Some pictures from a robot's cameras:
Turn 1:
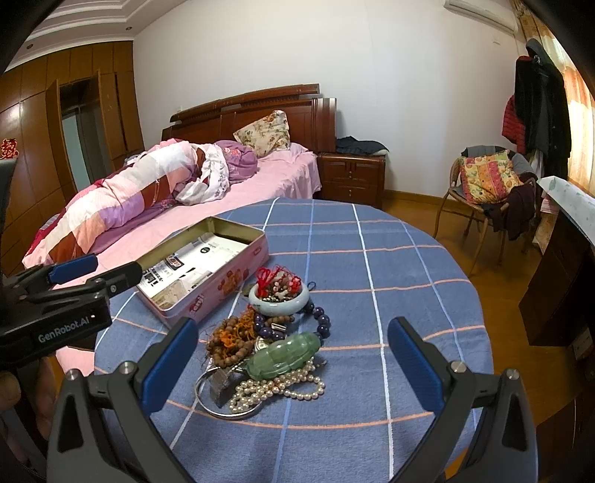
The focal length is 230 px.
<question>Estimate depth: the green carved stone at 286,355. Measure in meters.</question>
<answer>The estimated depth of the green carved stone at 286,355 from the camera is 0.18 meters.</answer>
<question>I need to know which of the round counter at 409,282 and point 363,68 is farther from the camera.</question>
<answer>Comparing the round counter at 409,282 with point 363,68, the object at greater depth is point 363,68.</answer>
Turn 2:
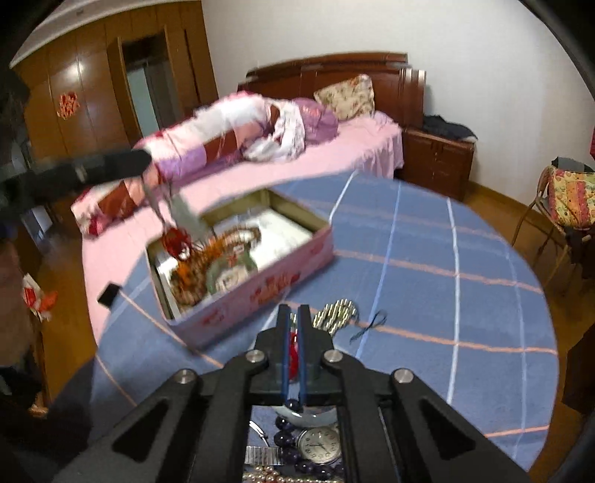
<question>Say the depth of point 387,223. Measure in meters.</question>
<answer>In camera coordinates, point 387,223 has a depth of 0.29 meters.</answer>
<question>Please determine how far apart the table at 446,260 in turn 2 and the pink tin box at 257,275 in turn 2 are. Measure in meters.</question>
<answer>distance from the table at 446,260 in turn 2 to the pink tin box at 257,275 in turn 2 is roughly 0.22 meters</answer>
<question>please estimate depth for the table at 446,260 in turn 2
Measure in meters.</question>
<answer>From where the picture was taken, the table at 446,260 in turn 2 is about 0.23 meters away.</answer>
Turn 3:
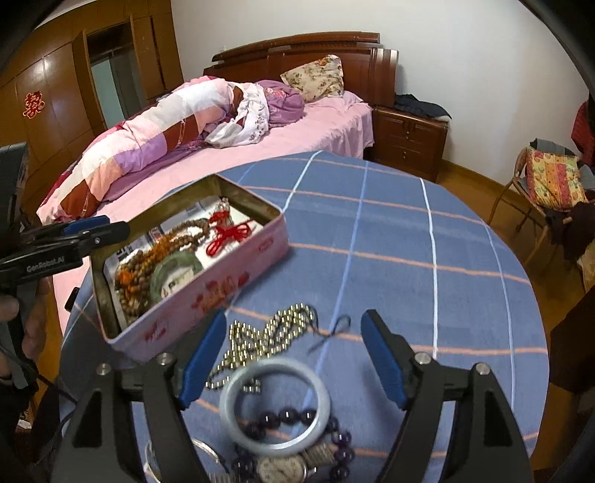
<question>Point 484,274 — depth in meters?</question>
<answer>Judging by eye, point 484,274 is 0.18 meters from the camera.</answer>
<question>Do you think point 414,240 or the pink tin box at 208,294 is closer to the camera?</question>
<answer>Between point 414,240 and the pink tin box at 208,294, the one more in the foreground is the pink tin box at 208,294.</answer>
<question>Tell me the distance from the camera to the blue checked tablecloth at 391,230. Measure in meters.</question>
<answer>The z-distance from the camera to the blue checked tablecloth at 391,230 is 0.24 meters.</answer>
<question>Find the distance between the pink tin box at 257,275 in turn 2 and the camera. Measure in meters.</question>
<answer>From where the picture was taken, the pink tin box at 257,275 in turn 2 is about 0.20 meters away.</answer>
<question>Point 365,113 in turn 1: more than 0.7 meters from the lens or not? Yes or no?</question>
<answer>Yes.</answer>
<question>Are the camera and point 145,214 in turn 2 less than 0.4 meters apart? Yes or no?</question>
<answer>No.</answer>
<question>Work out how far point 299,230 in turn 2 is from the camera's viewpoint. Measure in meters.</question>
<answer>Measured from the camera, point 299,230 in turn 2 is 0.30 meters away.</answer>
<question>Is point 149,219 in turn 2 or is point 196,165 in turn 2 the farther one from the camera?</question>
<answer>As for point 149,219 in turn 2 and point 196,165 in turn 2, the farther away is point 196,165 in turn 2.</answer>
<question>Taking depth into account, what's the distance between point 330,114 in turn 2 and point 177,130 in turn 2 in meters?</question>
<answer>Straight-line distance, point 330,114 in turn 2 to point 177,130 in turn 2: 0.81 meters.</answer>
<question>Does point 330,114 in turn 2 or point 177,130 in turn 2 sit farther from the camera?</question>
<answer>Of point 330,114 in turn 2 and point 177,130 in turn 2, the one with the larger depth is point 330,114 in turn 2.</answer>
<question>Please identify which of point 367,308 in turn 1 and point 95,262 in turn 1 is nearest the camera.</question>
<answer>Measured from the camera, the closer of point 367,308 in turn 1 and point 95,262 in turn 1 is point 95,262 in turn 1.</answer>
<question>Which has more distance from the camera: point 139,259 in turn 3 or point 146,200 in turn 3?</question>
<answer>Of point 146,200 in turn 3 and point 139,259 in turn 3, the one sitting further away is point 146,200 in turn 3.</answer>
